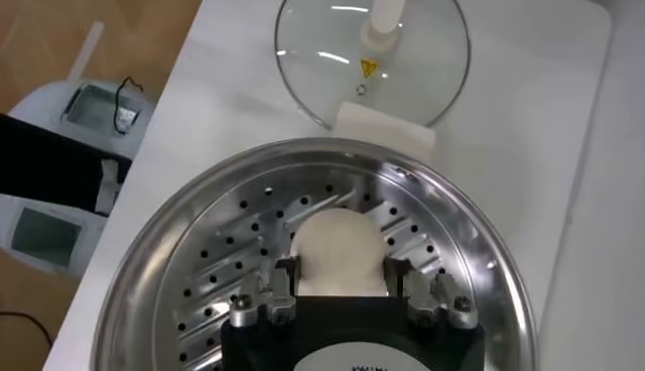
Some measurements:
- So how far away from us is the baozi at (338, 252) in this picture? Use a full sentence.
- The estimated depth of the baozi at (338, 252) from the camera is 233 millimetres.
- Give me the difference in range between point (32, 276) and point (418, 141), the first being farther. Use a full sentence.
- Point (32, 276) is more remote from the camera than point (418, 141) by 845 millimetres.
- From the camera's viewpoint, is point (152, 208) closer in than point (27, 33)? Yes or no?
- Yes.
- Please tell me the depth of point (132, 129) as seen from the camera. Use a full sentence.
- In this image, the depth of point (132, 129) is roughly 951 millimetres.
